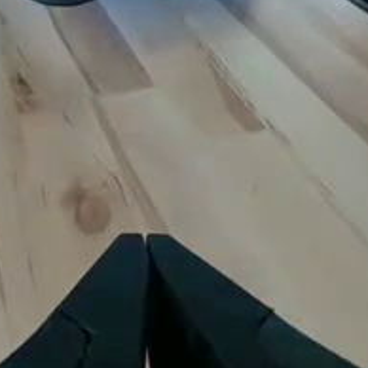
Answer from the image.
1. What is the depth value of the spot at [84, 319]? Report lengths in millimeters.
72
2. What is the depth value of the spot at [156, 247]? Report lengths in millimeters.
99
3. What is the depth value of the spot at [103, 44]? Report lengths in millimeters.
429
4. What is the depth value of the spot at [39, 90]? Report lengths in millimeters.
381
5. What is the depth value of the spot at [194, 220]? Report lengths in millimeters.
295
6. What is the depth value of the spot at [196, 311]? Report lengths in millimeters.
77
